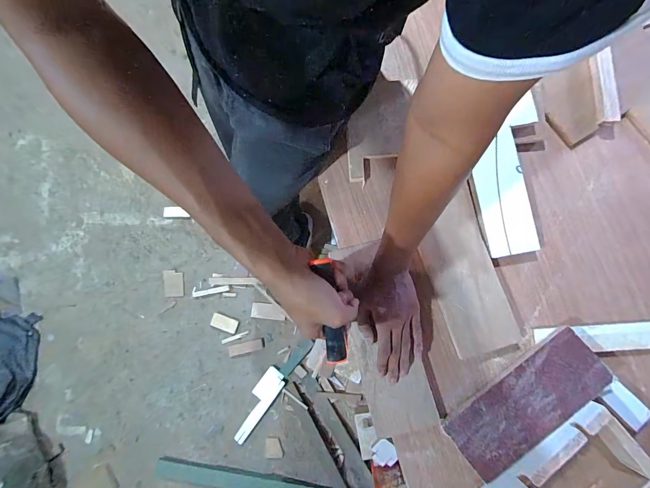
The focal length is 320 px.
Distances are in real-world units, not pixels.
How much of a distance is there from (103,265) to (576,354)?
147.5 centimetres

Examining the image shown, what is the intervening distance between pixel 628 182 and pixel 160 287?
1.391 metres

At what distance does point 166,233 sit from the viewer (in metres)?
1.309

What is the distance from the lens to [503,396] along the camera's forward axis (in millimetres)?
473

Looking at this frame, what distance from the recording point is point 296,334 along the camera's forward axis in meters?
1.210

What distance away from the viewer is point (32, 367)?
118.1 cm

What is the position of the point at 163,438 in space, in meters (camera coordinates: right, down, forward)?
(-0.581, 0.699, 1.151)

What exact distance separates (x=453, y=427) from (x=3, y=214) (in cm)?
179.6

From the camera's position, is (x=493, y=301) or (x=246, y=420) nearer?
(x=493, y=301)

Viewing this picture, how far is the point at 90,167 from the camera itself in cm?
134.4

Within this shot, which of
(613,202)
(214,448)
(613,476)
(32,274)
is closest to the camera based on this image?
(613,476)

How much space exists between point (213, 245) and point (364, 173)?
91.0 centimetres

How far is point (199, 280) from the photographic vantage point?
126.5cm

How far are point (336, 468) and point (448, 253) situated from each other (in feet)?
3.277

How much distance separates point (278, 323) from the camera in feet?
4.037

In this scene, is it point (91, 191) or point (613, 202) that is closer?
point (613, 202)

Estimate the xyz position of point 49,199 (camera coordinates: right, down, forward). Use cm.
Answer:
(-114.6, -18.6, 133.4)

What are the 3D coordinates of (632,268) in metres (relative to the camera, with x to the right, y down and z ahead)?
(0.505, 0.040, 0.527)

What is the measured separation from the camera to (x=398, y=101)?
0.569 m

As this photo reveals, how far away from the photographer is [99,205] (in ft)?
4.328

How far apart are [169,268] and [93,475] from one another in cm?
75.1

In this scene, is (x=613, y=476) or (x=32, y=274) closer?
(x=613, y=476)

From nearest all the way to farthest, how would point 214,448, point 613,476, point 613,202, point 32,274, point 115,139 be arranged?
point 115,139, point 613,476, point 613,202, point 214,448, point 32,274
